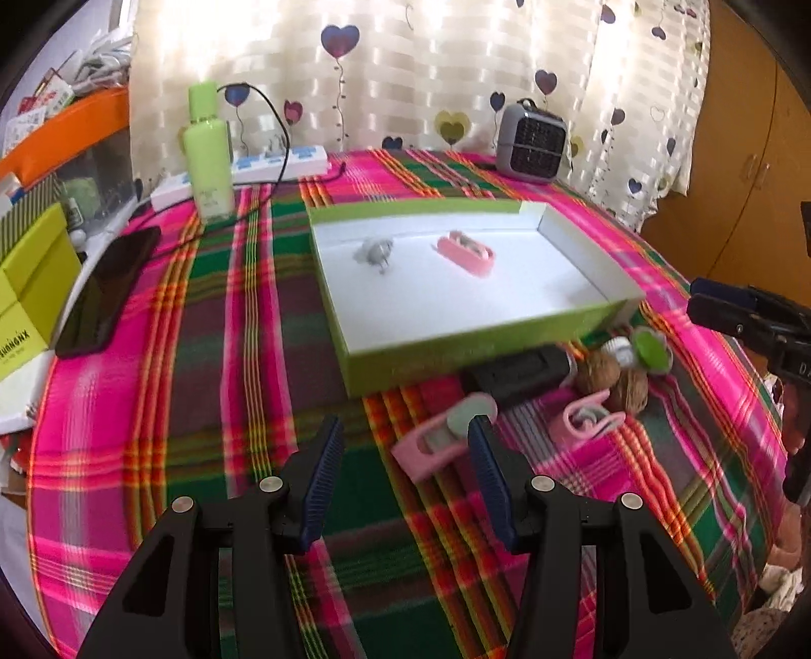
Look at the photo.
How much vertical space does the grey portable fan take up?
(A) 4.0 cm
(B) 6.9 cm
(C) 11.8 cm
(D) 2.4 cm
(C) 11.8 cm

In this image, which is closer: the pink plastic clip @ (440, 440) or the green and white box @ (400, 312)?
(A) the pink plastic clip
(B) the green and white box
(A) the pink plastic clip

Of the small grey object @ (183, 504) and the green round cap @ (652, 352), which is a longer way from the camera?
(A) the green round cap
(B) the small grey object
(A) the green round cap

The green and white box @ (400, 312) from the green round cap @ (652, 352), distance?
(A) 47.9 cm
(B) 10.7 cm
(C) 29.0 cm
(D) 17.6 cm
(D) 17.6 cm

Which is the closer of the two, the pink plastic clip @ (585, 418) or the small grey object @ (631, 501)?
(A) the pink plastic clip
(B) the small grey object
(B) the small grey object

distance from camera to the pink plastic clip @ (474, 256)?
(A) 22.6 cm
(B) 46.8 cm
(A) 22.6 cm

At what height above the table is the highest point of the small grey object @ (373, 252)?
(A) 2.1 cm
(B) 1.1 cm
(A) 2.1 cm

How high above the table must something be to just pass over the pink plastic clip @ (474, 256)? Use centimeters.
1.7 cm

